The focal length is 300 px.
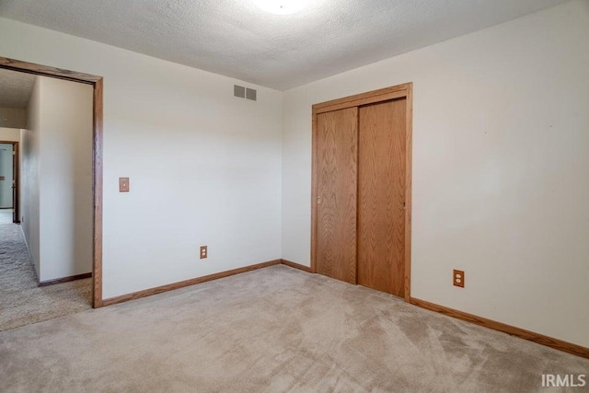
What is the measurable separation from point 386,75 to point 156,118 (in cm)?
231

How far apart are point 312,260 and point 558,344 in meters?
2.32

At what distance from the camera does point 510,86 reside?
224 cm

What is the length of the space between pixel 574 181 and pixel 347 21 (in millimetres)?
1898

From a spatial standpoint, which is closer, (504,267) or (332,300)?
(504,267)

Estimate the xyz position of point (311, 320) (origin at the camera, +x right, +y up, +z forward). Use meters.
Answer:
(0.14, -1.01, 2.45)

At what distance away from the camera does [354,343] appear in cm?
210

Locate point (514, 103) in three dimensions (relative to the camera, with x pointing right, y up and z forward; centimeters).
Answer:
(162, 68, 222)

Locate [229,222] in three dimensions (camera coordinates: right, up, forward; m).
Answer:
(-0.78, -0.31, 3.64)

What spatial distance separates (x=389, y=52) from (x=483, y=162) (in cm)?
130

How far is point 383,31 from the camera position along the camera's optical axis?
2.40 meters

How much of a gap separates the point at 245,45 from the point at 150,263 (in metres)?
2.26

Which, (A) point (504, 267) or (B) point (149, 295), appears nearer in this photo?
(A) point (504, 267)

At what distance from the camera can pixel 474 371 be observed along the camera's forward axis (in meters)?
1.79

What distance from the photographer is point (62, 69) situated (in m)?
2.48

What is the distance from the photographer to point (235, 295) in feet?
9.78

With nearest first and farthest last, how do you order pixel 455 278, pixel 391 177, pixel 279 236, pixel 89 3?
1. pixel 89 3
2. pixel 455 278
3. pixel 391 177
4. pixel 279 236

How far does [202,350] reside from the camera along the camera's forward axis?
6.58 feet

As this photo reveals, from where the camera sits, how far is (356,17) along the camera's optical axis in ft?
7.11

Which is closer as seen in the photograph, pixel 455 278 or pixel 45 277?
pixel 455 278

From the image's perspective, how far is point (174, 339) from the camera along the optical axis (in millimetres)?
2143

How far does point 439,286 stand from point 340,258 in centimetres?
113

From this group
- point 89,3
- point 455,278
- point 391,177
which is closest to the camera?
point 89,3
